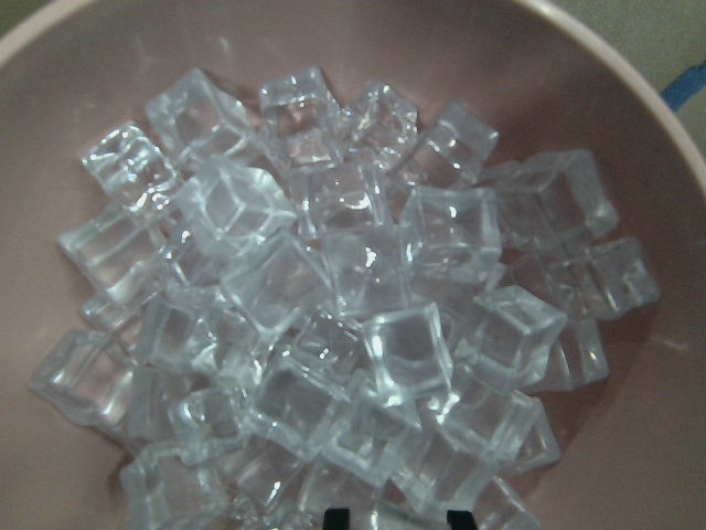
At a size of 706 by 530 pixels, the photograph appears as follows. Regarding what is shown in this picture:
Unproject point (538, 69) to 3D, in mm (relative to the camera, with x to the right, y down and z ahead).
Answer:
(42, -45, 117)

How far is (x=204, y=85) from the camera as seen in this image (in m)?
0.140

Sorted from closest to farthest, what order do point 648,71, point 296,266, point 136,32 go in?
1. point 136,32
2. point 296,266
3. point 648,71

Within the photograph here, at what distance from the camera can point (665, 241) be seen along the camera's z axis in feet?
0.414

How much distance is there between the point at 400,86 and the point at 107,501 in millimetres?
160

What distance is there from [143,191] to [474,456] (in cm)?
12.6

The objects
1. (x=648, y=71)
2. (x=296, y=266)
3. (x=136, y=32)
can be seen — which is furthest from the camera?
(x=648, y=71)

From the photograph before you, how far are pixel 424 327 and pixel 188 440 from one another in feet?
0.257

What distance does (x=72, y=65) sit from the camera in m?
0.114

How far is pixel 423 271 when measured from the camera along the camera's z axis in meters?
0.148

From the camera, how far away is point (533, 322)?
0.146 meters

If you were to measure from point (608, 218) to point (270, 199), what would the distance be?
9.3 cm

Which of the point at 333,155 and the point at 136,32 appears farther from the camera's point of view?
the point at 333,155

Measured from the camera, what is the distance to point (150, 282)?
0.515ft

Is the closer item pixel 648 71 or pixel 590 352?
pixel 590 352

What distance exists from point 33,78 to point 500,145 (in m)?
0.120

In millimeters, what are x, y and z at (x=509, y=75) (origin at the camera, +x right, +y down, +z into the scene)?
(38, -46, 126)

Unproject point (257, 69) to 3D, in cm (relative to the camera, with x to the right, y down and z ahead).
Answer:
(-2.7, -5.4, 14.2)

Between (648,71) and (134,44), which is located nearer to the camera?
(134,44)

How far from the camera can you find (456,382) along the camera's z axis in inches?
6.13

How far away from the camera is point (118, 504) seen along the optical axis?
16.6 cm

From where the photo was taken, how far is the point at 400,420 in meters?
0.151

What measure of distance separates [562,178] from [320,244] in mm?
69
